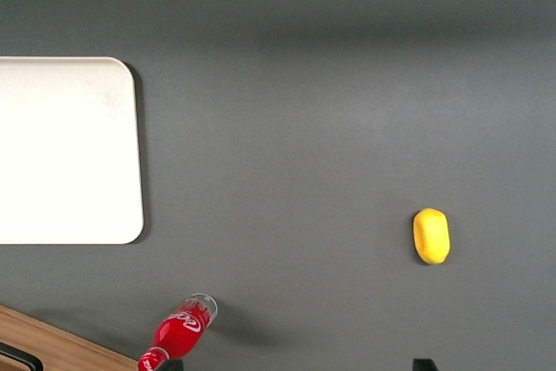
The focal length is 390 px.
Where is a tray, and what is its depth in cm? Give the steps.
Location: (61, 150)
Edge pixels: (67, 57), (67, 243)
Size in pixels = 243 - 57 = 186 px
Physical size ≈ 26.9 cm
Distance = focal length × physical size / size in pixels = 390 × 26.9 / 186 = 56.4 cm
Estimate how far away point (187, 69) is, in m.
0.553
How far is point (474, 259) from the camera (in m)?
0.599
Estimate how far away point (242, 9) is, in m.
0.544
